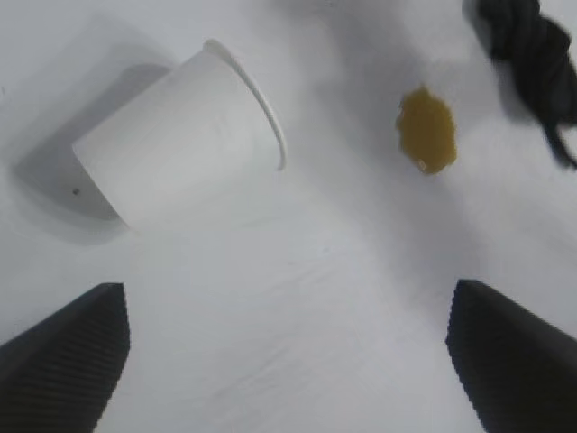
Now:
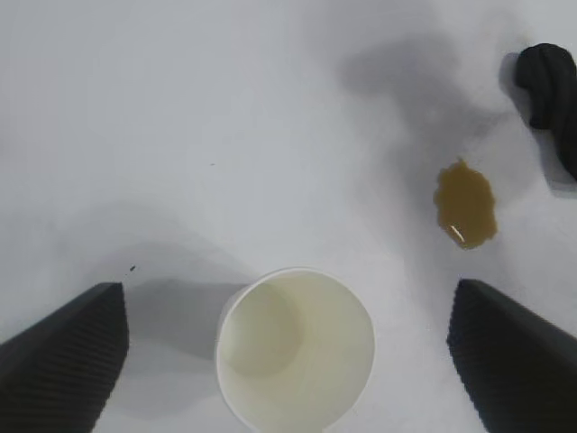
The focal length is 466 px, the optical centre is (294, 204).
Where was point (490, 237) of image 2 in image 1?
[450, 163]
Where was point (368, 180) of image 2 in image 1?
[331, 102]
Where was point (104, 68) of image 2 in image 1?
out of view
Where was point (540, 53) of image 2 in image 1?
out of view
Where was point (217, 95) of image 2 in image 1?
out of view
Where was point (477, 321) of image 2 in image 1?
on the gripper
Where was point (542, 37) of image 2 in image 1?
out of view
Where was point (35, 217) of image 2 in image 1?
out of view
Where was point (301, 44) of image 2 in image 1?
out of view
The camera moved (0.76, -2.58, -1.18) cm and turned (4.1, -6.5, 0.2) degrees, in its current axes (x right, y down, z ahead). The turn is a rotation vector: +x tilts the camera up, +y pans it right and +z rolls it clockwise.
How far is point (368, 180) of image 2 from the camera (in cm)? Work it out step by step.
Same point in image 1: (331, 102)
Lens distortion: small
Corrected for the turn = (331, 102) rotated by (-4.1, 6.5, -0.2) degrees = (384, 135)
Disparity in y = 135 - 180 = -45 px
Pixels from centre = 135 - 204 = -69 px
Depth = (focal length * move down - pixels from centre * move ahead) / disparity = (466 * (-2.58) - (-69) * (-1.18)) / (-45) = (-1202.28 - 81.42) / (-45) = -1283.7 / (-45) = 28.5 cm
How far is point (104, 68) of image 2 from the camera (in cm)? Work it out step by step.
Same point in image 1: out of view, so can't triangulate
Depth: about 25.0 cm
